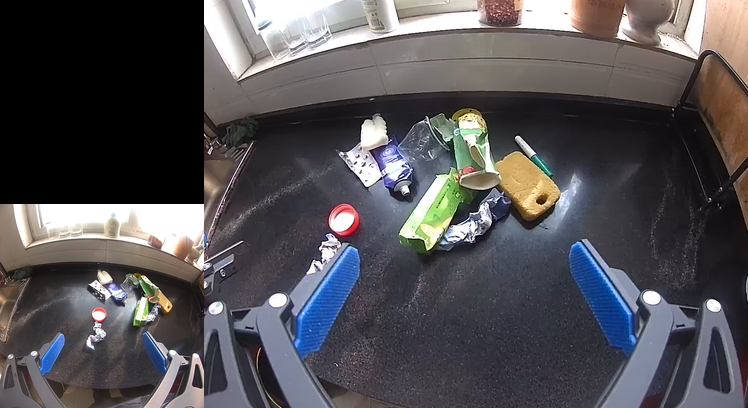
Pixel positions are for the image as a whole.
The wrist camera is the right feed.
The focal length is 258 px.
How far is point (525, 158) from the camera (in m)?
0.39
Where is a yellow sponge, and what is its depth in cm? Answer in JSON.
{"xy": [529, 186], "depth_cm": 36.0}
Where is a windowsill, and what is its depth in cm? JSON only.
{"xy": [436, 22], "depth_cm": 40.1}
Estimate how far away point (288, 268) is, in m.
0.34
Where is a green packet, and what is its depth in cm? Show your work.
Pixel: (437, 215)
Edge pixels: (420, 200), (450, 222)
Size in pixels = √((450 - 420)² + (222 - 200)²) = 37 px
Real size ≈ 5.0 cm
Distance from the camera = focal length × real size / size in pixels = 258 × 5.0 / 37 = 34.9 cm
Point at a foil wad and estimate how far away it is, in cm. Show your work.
Pixel: (476, 224)
Edge pixels: (444, 250), (506, 196)
Size in pixels = √((506 - 444)² + (250 - 196)²) = 82 px
Real size ≈ 11.4 cm
Distance from the camera = focal length × real size / size in pixels = 258 × 11.4 / 82 = 35.9 cm
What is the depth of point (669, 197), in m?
0.35
